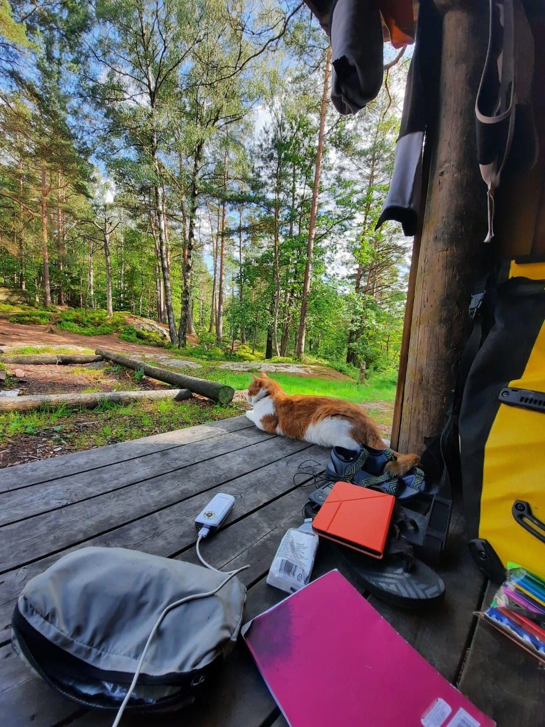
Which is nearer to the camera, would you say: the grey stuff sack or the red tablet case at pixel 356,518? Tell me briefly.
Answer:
It's the grey stuff sack.
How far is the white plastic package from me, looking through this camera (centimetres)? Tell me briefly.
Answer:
Around 48.1 cm.
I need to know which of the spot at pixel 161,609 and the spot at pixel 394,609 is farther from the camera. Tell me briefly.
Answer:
Looks like the spot at pixel 394,609.
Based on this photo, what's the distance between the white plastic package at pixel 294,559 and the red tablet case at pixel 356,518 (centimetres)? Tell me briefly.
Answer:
approx 11.8 cm
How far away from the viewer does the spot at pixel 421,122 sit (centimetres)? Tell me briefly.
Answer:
Its depth is about 74.4 cm.
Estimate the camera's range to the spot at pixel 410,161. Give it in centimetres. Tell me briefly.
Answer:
The camera is 74.8 cm from the spot at pixel 410,161.
